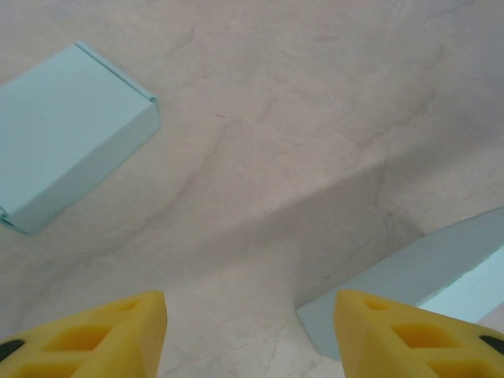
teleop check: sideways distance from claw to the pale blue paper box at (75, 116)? Left by 5.7 inches.
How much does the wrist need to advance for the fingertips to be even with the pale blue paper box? 7.5 inches.
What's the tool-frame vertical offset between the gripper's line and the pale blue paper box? Up by 0.6 inches.
